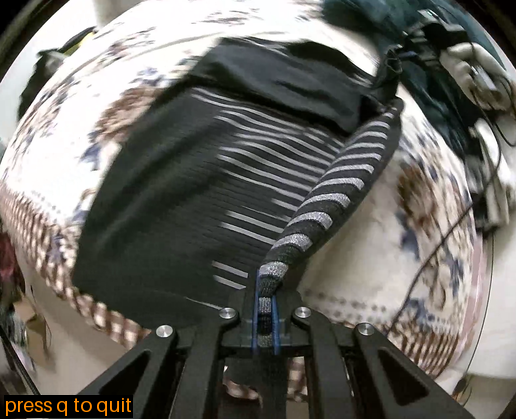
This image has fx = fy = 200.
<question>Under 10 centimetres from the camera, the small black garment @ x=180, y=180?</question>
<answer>No</answer>
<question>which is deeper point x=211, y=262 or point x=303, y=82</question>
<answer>Point x=303, y=82</answer>
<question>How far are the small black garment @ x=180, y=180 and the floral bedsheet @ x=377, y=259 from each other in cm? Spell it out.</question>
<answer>Twenty-eight centimetres</answer>
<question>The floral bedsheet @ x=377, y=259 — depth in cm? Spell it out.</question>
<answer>Twenty-three centimetres</answer>
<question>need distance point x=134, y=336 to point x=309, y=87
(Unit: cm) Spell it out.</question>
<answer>Forty-six centimetres</answer>
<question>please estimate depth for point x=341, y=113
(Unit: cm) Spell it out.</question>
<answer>Twenty-nine centimetres</answer>
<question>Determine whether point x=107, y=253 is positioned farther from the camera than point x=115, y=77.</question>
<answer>No</answer>
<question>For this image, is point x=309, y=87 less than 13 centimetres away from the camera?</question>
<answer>No</answer>
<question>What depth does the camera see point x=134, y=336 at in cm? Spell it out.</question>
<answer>Eighteen centimetres</answer>
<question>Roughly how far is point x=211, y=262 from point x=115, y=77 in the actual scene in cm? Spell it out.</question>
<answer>Forty-five centimetres</answer>
